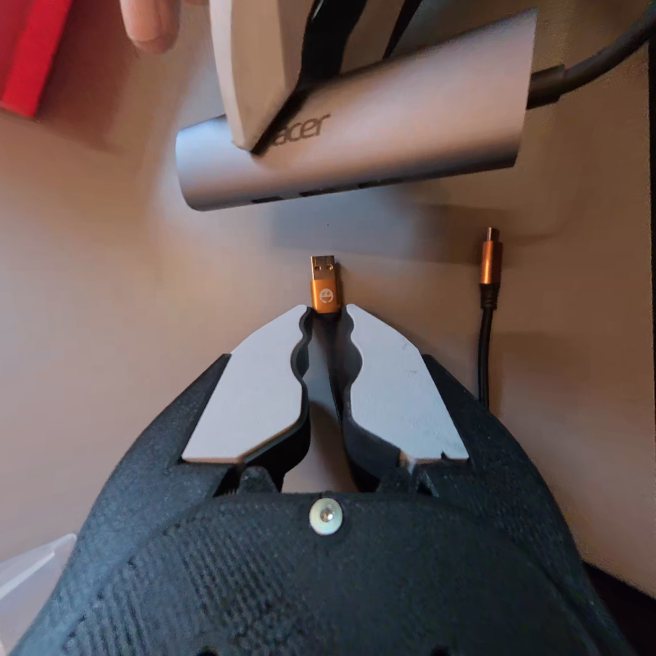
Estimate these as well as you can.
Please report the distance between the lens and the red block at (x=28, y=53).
13.5 cm.

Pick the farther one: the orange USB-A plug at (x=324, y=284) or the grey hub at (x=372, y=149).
The orange USB-A plug.

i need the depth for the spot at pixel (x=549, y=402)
14.1 cm.

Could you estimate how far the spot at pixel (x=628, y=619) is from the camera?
12.5 cm.

